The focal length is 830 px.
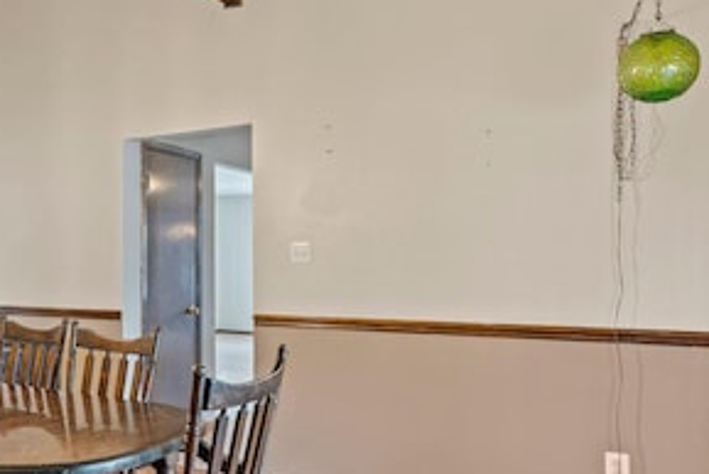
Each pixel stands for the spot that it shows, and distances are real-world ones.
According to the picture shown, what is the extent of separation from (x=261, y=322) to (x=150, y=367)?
139cm

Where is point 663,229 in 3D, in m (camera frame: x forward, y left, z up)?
(3.58, -1.21, 0.03)

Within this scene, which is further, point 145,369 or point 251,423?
point 145,369

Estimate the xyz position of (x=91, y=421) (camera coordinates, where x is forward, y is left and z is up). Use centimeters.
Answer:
(236, 78, -55)

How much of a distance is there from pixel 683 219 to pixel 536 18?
1.04 meters

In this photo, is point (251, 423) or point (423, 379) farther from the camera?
point (423, 379)

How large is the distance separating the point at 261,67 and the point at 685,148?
2.03 m

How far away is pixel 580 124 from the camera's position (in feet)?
12.2

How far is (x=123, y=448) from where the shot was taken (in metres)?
2.07

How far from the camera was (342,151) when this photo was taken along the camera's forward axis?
163 inches

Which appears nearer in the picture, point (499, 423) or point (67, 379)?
point (67, 379)

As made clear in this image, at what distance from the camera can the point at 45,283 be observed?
5.02 m

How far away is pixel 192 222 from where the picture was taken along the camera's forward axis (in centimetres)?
555

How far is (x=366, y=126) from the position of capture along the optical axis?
408cm

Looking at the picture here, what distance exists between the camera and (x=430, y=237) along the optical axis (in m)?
3.95

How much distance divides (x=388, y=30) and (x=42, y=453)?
2717 millimetres

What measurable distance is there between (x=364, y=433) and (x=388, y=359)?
0.39 m

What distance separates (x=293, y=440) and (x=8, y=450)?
2.35m

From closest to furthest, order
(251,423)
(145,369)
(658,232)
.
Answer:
(251,423), (145,369), (658,232)

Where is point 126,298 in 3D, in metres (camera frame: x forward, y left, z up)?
(4.81, 1.37, -0.37)

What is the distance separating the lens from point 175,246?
17.3 ft

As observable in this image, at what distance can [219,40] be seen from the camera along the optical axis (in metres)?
4.47

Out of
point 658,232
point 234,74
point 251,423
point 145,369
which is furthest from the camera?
point 234,74
